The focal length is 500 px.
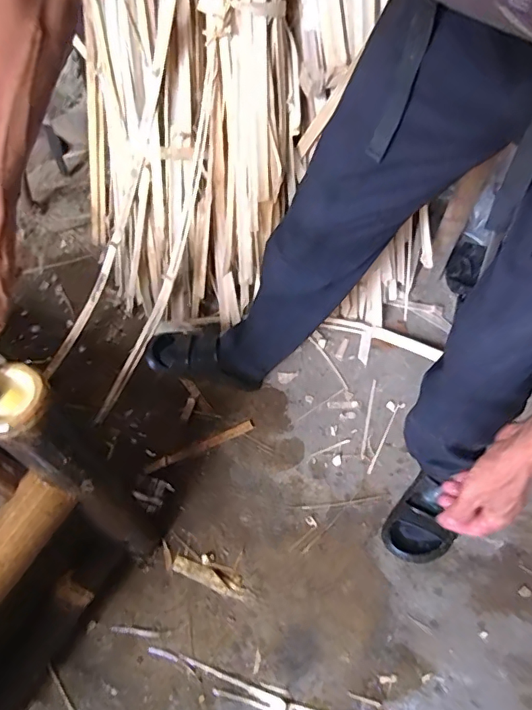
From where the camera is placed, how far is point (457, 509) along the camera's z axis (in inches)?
18.85

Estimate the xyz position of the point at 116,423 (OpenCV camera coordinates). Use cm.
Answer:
(-30.4, 14.2, 101.9)

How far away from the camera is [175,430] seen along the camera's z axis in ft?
3.30

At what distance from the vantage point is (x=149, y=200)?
3.381 ft

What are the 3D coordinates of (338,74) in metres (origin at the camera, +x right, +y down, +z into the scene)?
(0.128, -0.493, 0.909)

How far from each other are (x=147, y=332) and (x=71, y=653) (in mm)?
595

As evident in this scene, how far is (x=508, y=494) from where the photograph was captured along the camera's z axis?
1.447 feet

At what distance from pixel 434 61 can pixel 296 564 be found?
2.442ft

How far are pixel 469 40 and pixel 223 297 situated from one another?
2.442 feet

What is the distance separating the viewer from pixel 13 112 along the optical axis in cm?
35.2

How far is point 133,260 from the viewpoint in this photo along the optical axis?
1.09 meters

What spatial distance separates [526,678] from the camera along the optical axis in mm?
733

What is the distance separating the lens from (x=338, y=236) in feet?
2.24

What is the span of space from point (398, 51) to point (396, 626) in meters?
0.80

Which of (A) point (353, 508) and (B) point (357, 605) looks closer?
(B) point (357, 605)

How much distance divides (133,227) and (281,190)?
1.049ft

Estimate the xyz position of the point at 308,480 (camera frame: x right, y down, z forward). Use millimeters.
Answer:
(82, 240, 936)

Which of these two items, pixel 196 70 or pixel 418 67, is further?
pixel 196 70

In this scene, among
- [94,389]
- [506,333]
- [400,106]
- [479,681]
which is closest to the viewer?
[506,333]

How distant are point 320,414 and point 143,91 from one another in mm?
695

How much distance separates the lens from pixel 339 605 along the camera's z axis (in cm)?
80.4

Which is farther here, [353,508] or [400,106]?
[353,508]

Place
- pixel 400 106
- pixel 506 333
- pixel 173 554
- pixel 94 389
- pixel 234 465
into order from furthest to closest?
pixel 94 389 → pixel 234 465 → pixel 173 554 → pixel 400 106 → pixel 506 333
